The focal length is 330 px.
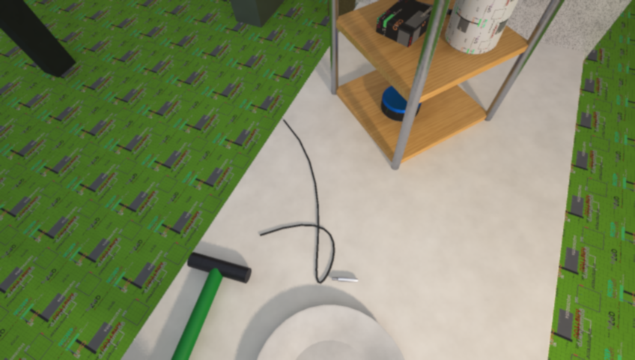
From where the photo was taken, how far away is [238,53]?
2.00 meters

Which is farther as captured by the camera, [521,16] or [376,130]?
[521,16]

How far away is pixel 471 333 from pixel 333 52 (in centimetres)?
57.1

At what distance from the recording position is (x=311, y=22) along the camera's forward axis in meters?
2.12

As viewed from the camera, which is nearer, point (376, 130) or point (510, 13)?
point (510, 13)

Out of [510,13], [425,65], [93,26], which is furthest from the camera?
[93,26]

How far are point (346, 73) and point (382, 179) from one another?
0.31 metres

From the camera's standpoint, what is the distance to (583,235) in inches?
52.19

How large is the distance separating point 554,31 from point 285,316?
905mm

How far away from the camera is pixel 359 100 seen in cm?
75.0

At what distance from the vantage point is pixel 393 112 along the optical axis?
2.265 feet

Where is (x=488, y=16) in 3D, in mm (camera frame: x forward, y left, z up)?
(484, -254, 243)

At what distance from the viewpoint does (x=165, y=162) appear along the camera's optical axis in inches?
63.89

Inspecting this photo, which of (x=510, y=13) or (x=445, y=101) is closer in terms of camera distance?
(x=510, y=13)

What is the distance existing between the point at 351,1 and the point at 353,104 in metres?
1.54

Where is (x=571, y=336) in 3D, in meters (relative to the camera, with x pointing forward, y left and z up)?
(1.150, -0.898, -0.552)

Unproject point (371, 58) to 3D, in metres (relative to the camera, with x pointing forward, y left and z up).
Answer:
(0.562, -0.094, 0.209)

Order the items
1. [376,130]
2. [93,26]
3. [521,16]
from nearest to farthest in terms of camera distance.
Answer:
1. [376,130]
2. [521,16]
3. [93,26]

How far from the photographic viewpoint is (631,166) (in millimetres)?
1471

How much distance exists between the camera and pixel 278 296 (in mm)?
556

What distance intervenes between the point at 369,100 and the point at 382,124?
0.239 feet

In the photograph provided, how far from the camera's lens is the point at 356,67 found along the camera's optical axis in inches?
32.40

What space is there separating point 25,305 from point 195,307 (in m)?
1.28
